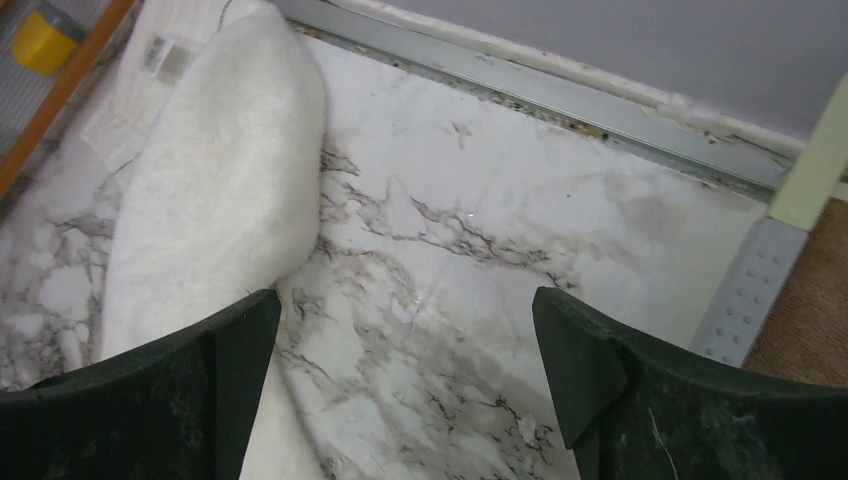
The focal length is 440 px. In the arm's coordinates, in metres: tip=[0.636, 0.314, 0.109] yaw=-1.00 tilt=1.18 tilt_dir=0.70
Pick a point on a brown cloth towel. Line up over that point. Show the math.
Brown cloth towel: at (799, 352)
Going straight down, the gripper lands at: (461, 320)
Error right in the picture ≈ 0.143 m
Error up in the picture ≈ -0.019 m
Picture right, in the arm's axes = (cos(yaw), sin(yaw)) = (cos(-1.00), sin(-1.00)) = (0.540, -0.841)
Picture up, in the arm's axes = (-sin(yaw), cos(yaw)) = (0.841, 0.540)
Move = error right × picture right + error up × picture up = 0.143 × (0.540, -0.841) + (-0.019) × (0.841, 0.540) = (0.061, -0.131) m
New position = tip + move = (0.636, 0.314) + (0.061, -0.131) = (0.697, 0.183) m
Length of the move = √(0.061² + (-0.131)²) = 0.145 m
Lined up before moving (within 0.02 m)? 0.145 ≥ 0.02, so no
